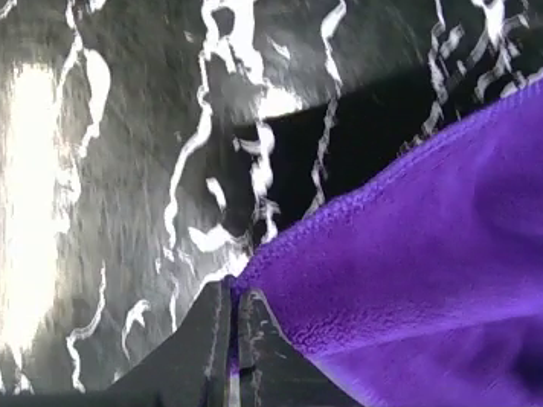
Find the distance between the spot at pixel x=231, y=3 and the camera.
roughly 22.7 centimeters
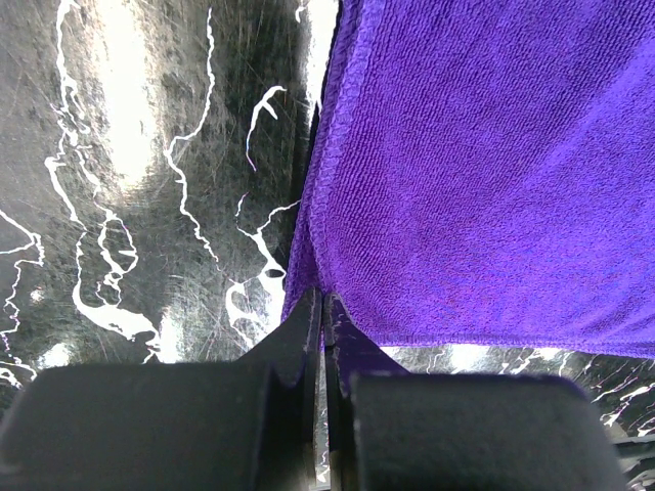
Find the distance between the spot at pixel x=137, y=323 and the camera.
roughly 16.0 centimeters
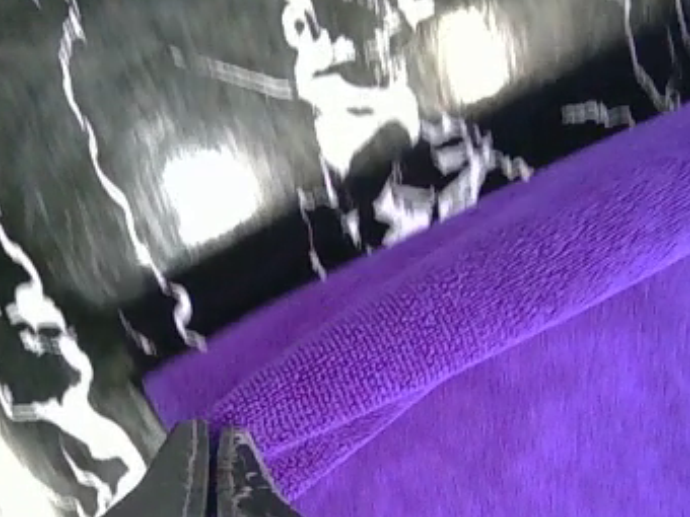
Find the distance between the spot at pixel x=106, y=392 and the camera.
roughly 19.1 centimeters
